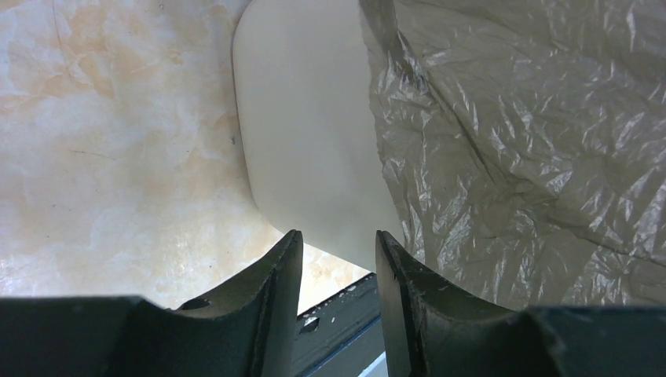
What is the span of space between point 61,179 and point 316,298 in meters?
0.23

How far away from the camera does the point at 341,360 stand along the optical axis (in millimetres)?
373

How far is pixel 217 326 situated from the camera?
45 millimetres

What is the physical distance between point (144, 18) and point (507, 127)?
195mm

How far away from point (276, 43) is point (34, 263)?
0.548ft

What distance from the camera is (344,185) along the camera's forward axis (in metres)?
0.18

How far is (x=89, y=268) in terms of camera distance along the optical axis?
0.601 feet

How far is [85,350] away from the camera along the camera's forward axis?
0.098ft

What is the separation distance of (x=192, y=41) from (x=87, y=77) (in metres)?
0.06

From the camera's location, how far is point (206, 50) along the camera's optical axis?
0.22 meters

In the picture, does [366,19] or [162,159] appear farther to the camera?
[162,159]

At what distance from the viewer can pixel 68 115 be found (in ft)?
0.55

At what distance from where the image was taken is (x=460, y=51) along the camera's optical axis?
5.16 inches

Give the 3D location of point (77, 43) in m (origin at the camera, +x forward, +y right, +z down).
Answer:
(0.166, -0.129, -0.072)

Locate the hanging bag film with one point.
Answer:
(518, 157)

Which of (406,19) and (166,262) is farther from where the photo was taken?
(166,262)

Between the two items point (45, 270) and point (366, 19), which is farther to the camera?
point (45, 270)

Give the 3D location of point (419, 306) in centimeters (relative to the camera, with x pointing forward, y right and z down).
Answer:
(6.7, 1.6, 2.3)
